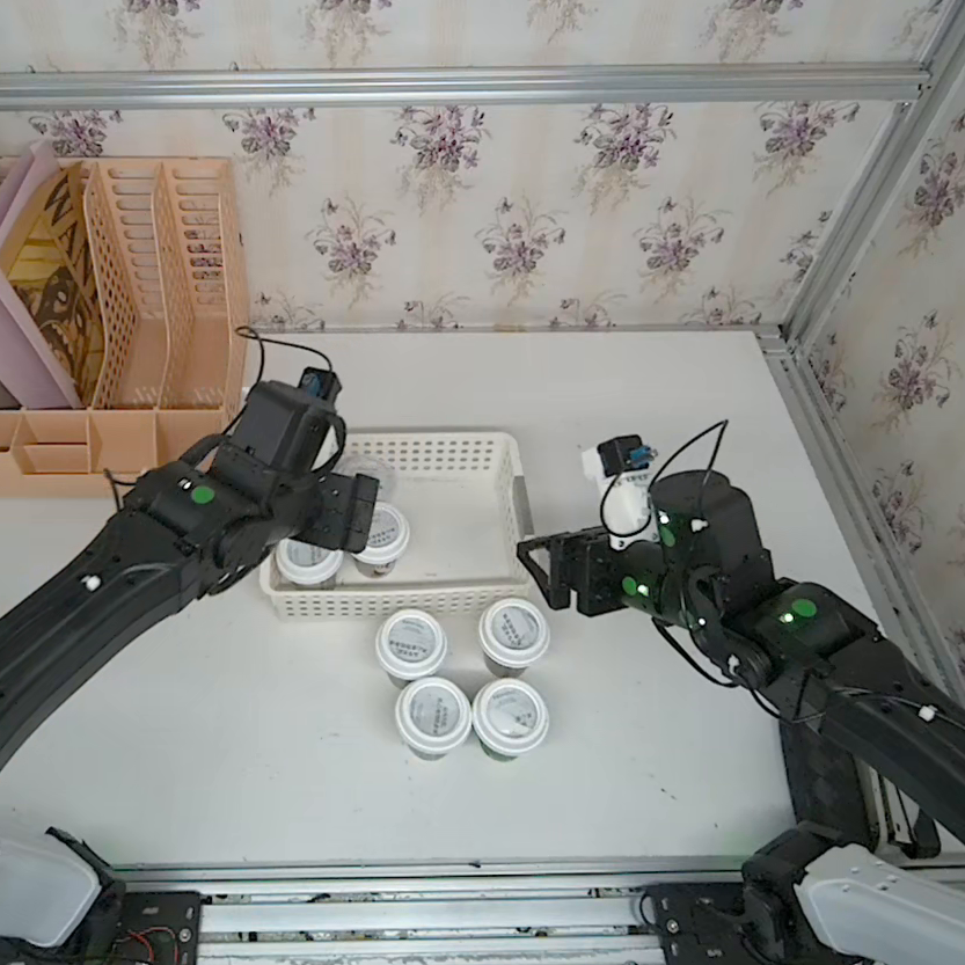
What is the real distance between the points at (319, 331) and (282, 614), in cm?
48.8
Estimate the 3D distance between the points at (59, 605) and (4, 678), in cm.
4.9
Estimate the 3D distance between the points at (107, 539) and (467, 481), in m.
0.607
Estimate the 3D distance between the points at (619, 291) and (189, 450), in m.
0.837
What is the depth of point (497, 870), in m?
0.808
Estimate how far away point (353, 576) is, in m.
0.975
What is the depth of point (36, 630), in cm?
47.1
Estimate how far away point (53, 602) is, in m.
0.484
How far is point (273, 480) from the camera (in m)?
0.599
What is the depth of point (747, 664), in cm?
56.0
